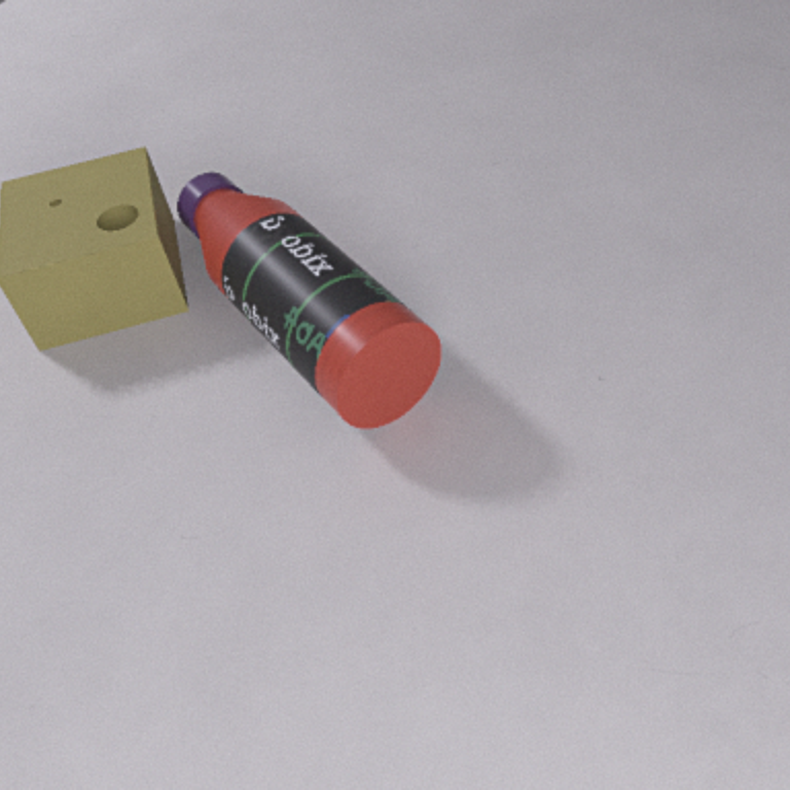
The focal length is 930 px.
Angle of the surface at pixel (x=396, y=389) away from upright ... 0°
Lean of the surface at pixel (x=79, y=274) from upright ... 0°
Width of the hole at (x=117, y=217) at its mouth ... 2 cm
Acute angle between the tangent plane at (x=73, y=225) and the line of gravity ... 90°
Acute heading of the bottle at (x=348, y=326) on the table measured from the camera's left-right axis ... 55°
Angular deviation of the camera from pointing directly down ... 42°
